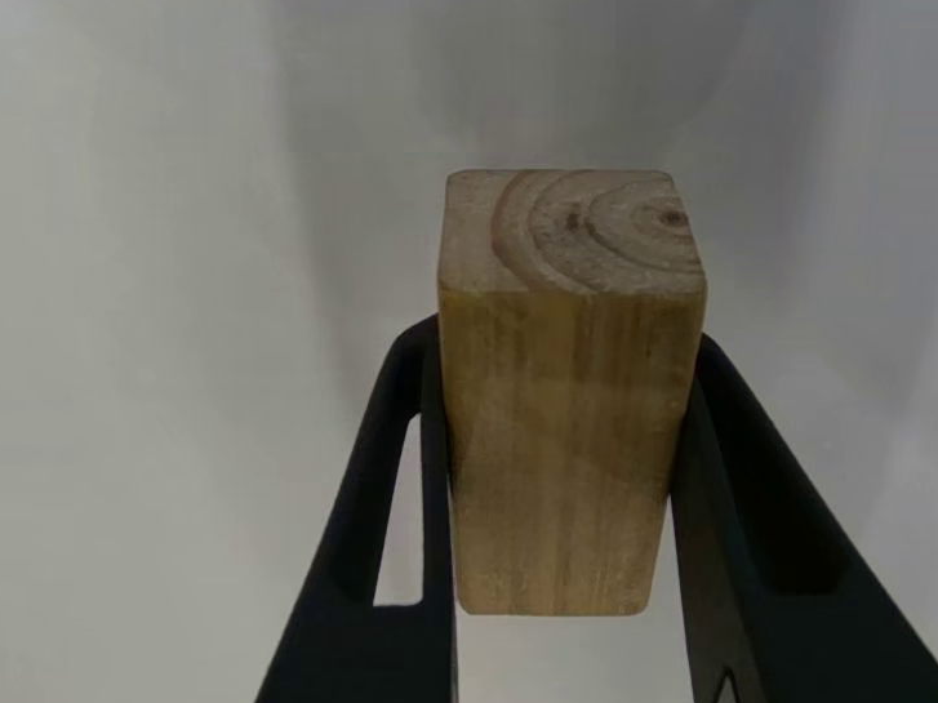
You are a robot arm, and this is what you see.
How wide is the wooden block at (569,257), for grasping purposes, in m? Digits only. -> 0.028
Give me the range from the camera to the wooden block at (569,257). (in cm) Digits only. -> 9.3
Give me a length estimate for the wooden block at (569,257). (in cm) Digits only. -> 6.2
